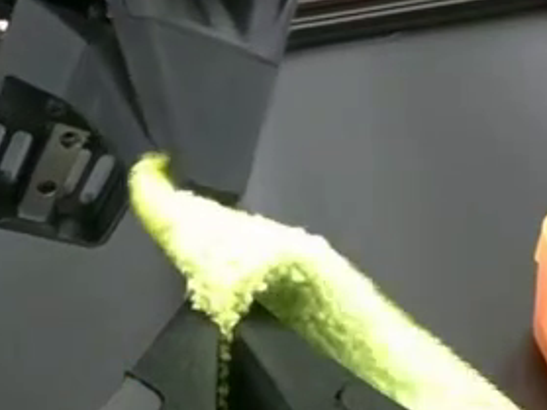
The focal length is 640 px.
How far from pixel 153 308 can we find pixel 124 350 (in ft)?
0.106

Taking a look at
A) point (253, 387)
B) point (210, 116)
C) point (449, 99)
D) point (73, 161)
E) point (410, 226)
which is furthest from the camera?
point (449, 99)

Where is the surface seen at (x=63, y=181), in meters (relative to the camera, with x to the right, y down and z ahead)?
(-0.065, -0.007, 0.191)

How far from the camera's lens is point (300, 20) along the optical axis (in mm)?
598

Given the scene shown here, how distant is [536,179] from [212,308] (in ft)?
1.258

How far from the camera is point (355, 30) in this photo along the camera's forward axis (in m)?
0.594

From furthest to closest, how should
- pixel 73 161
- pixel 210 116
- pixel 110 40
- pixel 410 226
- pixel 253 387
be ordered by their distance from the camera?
pixel 410 226 > pixel 73 161 > pixel 110 40 > pixel 210 116 > pixel 253 387

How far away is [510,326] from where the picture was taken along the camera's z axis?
0.349 metres

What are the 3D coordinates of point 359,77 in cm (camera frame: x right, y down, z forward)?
(6.7, -10.4, 54.3)

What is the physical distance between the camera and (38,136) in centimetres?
18.2

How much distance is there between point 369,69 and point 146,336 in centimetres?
31.0

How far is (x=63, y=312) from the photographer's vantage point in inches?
14.26

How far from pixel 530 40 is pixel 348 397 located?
554mm

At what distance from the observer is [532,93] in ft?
1.667

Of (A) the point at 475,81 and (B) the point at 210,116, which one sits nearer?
(B) the point at 210,116

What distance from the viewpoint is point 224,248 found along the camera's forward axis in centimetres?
9.8

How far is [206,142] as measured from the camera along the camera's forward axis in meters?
0.100

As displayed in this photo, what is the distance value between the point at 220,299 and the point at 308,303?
16 millimetres

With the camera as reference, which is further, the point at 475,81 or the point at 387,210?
the point at 475,81

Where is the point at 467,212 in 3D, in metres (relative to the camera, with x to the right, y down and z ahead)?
(0.115, 0.005, 0.414)

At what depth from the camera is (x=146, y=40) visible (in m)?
0.106

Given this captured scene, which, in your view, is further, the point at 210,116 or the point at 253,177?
the point at 253,177

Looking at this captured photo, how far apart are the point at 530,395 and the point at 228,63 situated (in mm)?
269
